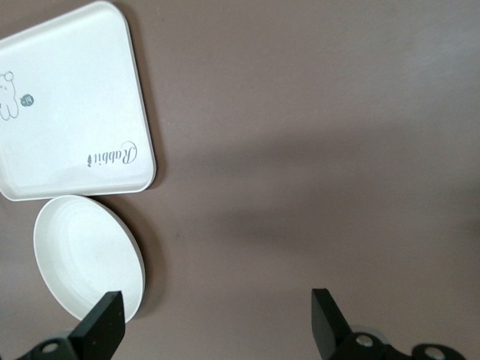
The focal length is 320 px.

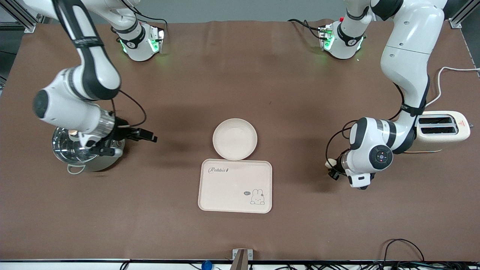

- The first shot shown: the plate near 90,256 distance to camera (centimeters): 46.9
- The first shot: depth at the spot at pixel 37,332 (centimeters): 56.7
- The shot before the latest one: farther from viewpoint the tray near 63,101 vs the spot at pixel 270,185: tray near 63,101
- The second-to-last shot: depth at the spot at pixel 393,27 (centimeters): 26.1
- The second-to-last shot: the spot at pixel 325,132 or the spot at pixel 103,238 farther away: spot at pixel 103,238
